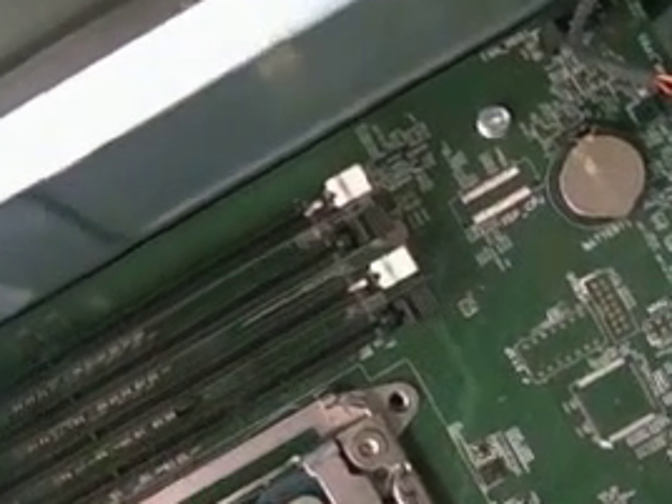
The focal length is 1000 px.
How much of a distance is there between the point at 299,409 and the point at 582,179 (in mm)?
87

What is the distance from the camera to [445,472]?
0.242m

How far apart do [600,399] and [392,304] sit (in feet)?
0.195

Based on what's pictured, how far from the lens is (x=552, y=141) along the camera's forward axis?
25.0 cm

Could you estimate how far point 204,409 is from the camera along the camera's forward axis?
23.6 centimetres

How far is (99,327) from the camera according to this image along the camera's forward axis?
0.775 feet

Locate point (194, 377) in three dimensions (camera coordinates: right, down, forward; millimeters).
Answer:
(-34, 30, 236)

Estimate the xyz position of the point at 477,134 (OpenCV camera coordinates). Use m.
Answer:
(0.034, -0.028, 0.248)

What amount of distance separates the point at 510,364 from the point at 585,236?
3.6 centimetres

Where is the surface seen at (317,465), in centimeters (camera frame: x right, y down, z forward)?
(-0.5, 5.1, 23.2)

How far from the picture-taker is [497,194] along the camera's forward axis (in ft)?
0.813

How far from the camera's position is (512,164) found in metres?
0.249

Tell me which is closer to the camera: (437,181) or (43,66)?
(43,66)

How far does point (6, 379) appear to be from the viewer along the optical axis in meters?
0.235

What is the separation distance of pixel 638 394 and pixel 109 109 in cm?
18.9

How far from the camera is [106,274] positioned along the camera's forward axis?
0.238 metres

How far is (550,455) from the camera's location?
9.63 inches

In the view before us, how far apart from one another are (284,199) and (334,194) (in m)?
0.019
